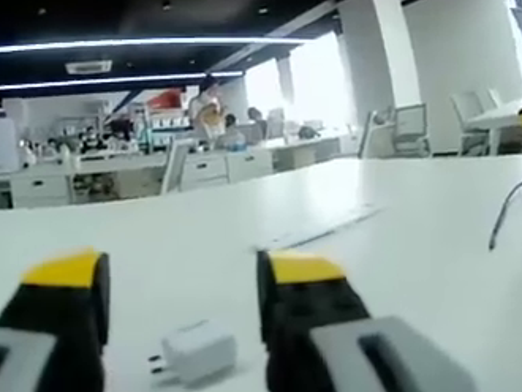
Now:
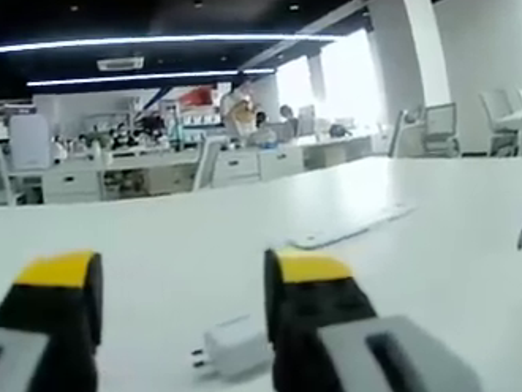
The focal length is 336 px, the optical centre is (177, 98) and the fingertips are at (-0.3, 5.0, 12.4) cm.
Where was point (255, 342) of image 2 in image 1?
[216, 347]
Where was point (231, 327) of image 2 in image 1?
[191, 333]
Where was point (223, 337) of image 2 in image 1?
[181, 343]
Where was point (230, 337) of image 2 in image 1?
[188, 343]
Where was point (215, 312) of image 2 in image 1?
[182, 316]
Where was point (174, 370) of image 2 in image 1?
[136, 376]
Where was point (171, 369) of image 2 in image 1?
[131, 374]
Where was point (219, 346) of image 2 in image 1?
[176, 353]
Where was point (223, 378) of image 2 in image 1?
[183, 384]
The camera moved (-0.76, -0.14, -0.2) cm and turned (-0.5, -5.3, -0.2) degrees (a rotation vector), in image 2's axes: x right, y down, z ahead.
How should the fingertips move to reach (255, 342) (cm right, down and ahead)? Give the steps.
Match in image 1: (216, 347)
Lens distortion: too large to triangulate
Depth by eye ≈ 18.8 cm
Right of the camera ≈ 5.6 cm
Down from the camera ≈ 17.4 cm
Offset = (right, down, depth) - fingertips = (5.6, 17.4, 18.8) - (-0.3, 5.0, 12.4) = (5.9, 12.4, 6.4) cm
Between the fingers? no
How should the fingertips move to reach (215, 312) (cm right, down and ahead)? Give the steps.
Match in image 1: (182, 316)
Lens distortion: too large to triangulate
Depth by eye ≈ 28.6 cm
Right of the camera ≈ 3.9 cm
Down from the camera ≈ 21.5 cm
Offset = (right, down, depth) - fingertips = (3.9, 21.5, 28.6) - (-0.3, 5.0, 12.4) = (4.2, 16.5, 16.2) cm
Between the fingers? no
